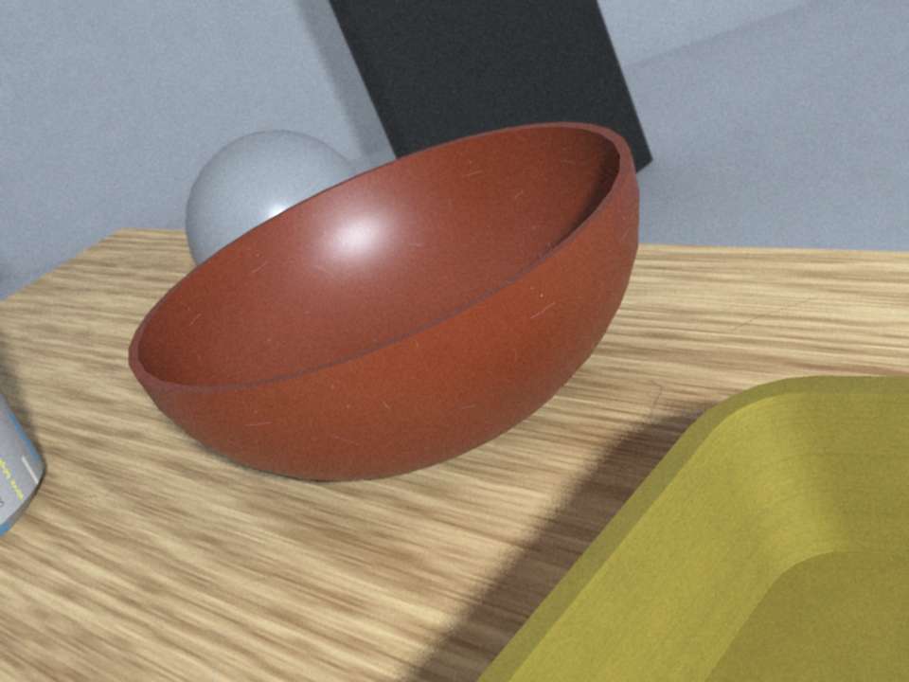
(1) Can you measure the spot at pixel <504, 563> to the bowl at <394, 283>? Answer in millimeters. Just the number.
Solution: 149
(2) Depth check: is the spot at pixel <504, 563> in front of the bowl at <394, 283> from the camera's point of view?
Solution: Yes
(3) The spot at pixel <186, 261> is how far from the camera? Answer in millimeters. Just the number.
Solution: 642
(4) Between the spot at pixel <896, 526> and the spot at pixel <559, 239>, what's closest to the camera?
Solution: spot at pixel <896, 526>
